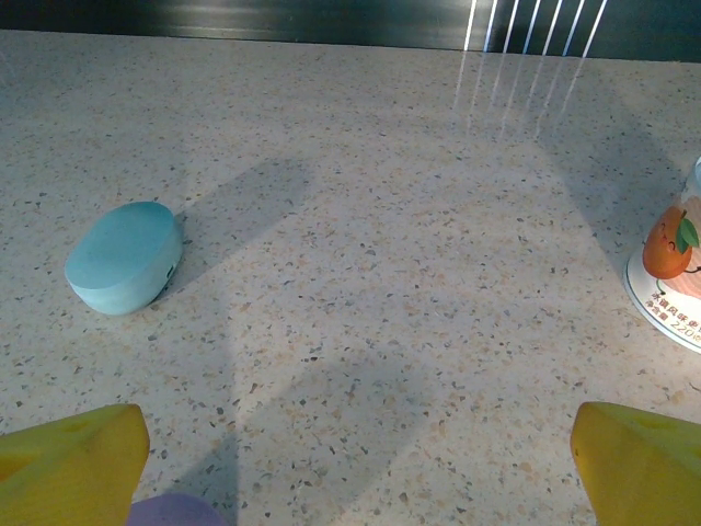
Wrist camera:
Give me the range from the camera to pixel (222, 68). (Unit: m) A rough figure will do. Somewhere near 0.38 m.
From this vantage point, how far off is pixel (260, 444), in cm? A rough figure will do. I'd say 16 cm.
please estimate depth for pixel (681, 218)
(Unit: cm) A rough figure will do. Close to 18 cm.
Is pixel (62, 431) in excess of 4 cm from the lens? Yes
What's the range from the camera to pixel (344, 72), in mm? Approximately 377 mm.
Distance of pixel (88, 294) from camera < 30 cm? Yes
